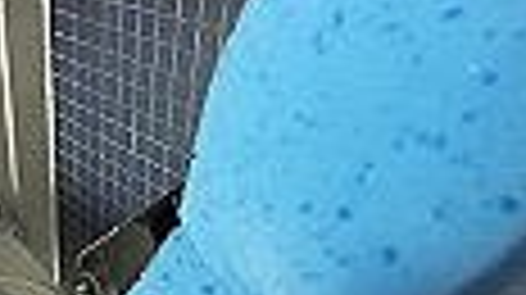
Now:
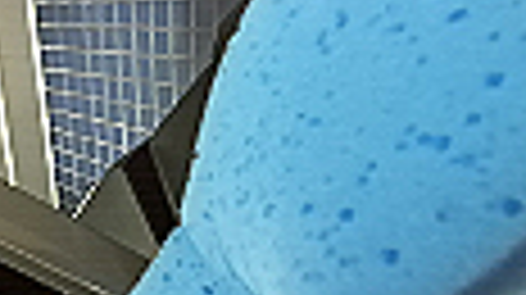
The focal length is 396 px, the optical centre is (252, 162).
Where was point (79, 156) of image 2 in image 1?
[83, 146]
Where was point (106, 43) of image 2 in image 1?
[124, 48]
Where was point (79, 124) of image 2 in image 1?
[86, 117]
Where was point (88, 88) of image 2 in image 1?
[99, 86]
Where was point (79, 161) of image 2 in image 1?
[82, 151]
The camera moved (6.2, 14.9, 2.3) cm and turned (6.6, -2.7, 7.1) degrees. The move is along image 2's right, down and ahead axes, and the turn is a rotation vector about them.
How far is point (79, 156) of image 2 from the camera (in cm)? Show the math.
Match in image 1: (83, 146)
Lens distortion: small
Without the rotation = (83, 146) rotated by (-6.6, 2.7, -7.1) degrees = (106, 211)
Disparity in y = 211 - 156 = 55 px
Pixels from centre = 211 - 162 = 49 px
Depth = (focal length × move down - pixels from centre × move ahead) / disparity = (396 × 14.9 - 49 × 2.3) / 55 = (5900.4 - 112.7) / 55 = 5787.7 / 55 = 105.2 cm
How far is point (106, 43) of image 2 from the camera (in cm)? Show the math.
Match in image 1: (124, 48)
Lens distortion: small
Without the rotation = (124, 48) rotated by (-6.6, 2.7, -7.1) degrees = (137, 112)
Disparity in y = 112 - 43 = 69 px
Pixels from centre = 112 - 162 = -50 px
Depth = (focal length × move down - pixels from centre × move ahead) / disparity = (396 × 14.9 - (-50) × 2.3) / 69 = (5900.4 - (-115)) / 69 = 6015.4 / 69 = 87.2 cm
